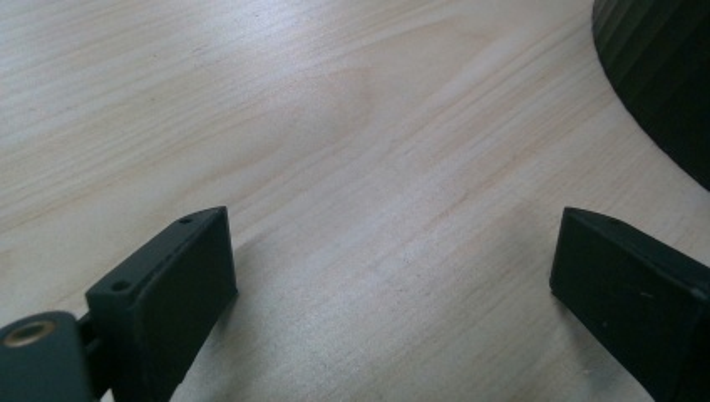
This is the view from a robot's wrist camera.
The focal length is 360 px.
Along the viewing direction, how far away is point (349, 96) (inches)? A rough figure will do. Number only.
5

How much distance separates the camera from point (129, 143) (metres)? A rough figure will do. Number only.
0.13

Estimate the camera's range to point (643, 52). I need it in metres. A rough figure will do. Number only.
0.12

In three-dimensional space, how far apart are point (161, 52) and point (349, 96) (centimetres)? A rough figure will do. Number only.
8

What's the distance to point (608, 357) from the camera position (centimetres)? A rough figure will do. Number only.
9

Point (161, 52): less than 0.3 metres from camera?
yep

